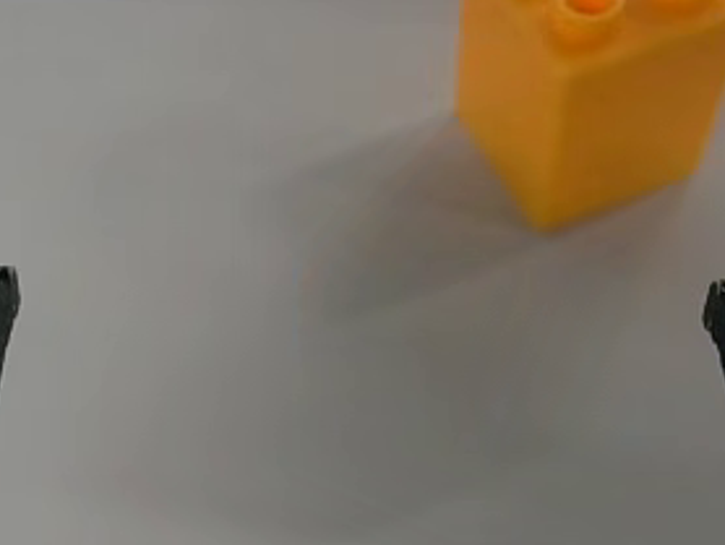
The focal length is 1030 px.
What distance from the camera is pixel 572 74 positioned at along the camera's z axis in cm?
14.4

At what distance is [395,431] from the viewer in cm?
14.6

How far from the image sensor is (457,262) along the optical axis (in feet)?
0.54

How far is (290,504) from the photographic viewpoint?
0.454ft

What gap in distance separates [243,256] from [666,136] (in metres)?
0.07

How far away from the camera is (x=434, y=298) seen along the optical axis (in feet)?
0.52

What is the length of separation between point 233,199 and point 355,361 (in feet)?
0.13

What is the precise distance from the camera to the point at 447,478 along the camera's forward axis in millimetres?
140

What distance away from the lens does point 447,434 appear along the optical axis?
0.473 feet

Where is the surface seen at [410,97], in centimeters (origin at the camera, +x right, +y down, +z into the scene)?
(0.8, -3.2, 18.6)

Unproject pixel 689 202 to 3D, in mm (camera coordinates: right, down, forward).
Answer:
(51, -11, 165)

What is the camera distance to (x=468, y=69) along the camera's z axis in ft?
0.57

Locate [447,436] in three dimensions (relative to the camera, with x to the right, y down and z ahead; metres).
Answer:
(0.011, 0.023, 0.144)

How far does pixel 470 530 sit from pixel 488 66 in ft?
0.25

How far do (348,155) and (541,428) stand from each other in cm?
6.2

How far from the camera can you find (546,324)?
0.507 feet

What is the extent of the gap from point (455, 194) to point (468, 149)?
0.035 feet
